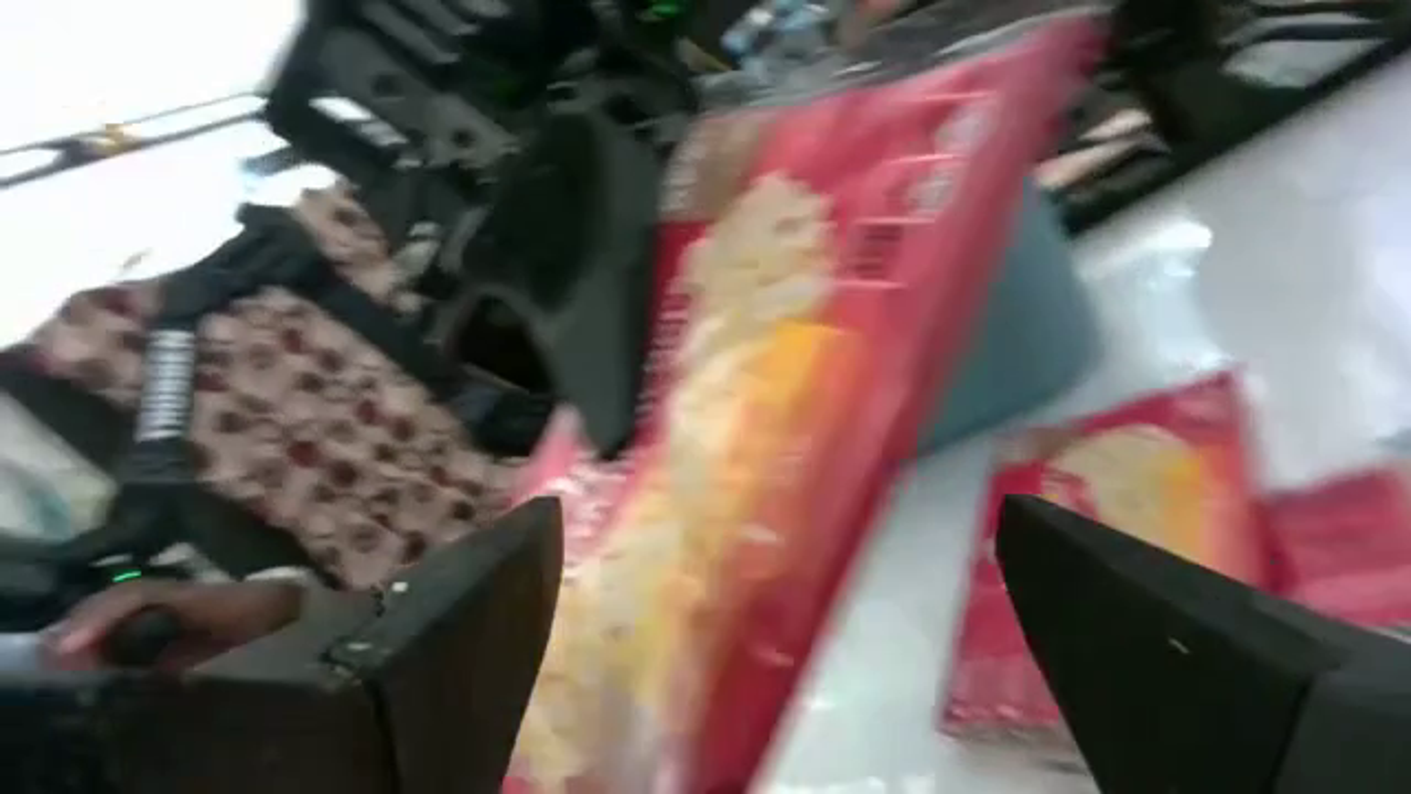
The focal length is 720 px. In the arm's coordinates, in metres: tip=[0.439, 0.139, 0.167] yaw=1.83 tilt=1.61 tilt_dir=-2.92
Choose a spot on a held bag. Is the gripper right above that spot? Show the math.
Held bag: pixel (816, 398)
Going straight down, the gripper lands: below the picture
Gap right in the picture ≈ 0.017 m
Gap up in the picture ≈ 0.012 m
Picture right, in the arm's axes = (cos(yaw), sin(yaw)) = (cos(1.83), sin(1.83)) = (-0.256, 0.967)
Picture up, in the arm's axes = (-sin(yaw), cos(yaw)) = (-0.967, -0.256)
Move = gap right * picture right + gap up * picture up = 0.017 * (-0.256, 0.967) + 0.012 * (-0.967, -0.256) = (-0.016, 0.013) m
Goal = tip + move = (0.439, 0.139) + (-0.016, 0.013) = (0.423, 0.152) m
Distance to move = sqrt((-0.016)^2 + 0.013^2) = 0.021 m
Lined up (within 0.02 m)? 0.021 >= 0.02, so no
